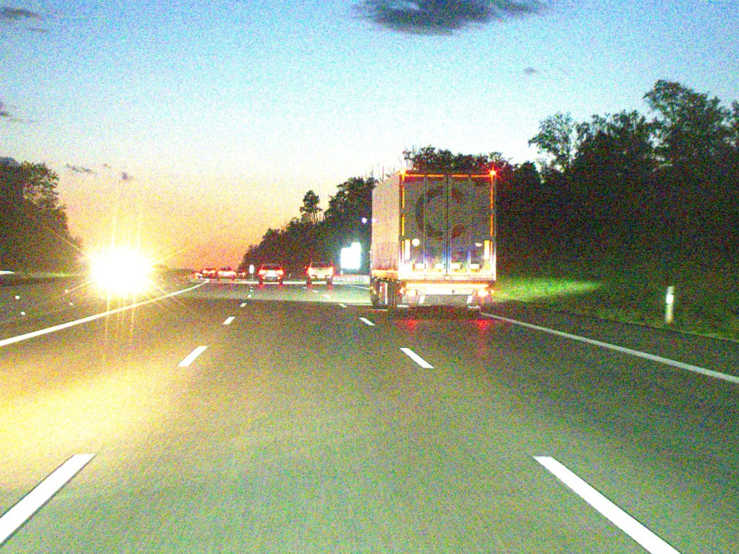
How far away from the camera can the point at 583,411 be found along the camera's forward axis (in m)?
19.2

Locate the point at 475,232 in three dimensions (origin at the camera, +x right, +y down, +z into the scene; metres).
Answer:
(2.77, -1.16, 48.08)

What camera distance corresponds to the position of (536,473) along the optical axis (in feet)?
43.8

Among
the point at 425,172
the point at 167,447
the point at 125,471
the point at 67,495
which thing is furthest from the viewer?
the point at 425,172

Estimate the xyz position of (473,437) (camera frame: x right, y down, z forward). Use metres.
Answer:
(0.91, 1.40, 16.05)

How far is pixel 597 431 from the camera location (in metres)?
16.8

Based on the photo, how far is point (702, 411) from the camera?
63.0 feet

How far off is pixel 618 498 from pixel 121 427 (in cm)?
608

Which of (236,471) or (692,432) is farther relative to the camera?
(692,432)

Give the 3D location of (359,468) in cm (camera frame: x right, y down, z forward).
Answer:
(-8, 141, 1368)

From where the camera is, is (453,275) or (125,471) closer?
(125,471)

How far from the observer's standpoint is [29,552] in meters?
9.54

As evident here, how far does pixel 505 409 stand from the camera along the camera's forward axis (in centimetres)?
1932

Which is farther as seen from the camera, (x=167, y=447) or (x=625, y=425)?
(x=625, y=425)

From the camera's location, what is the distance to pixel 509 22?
4765 cm

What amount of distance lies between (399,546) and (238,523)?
121 cm

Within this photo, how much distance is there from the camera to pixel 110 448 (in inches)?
582

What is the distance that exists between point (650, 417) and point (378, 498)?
704cm

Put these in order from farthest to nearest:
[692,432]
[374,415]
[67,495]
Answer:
[374,415]
[692,432]
[67,495]

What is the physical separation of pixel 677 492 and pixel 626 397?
893 centimetres

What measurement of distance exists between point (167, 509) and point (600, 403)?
9.75 metres

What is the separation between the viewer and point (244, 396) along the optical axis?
2043cm

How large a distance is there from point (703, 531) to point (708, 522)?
35 centimetres
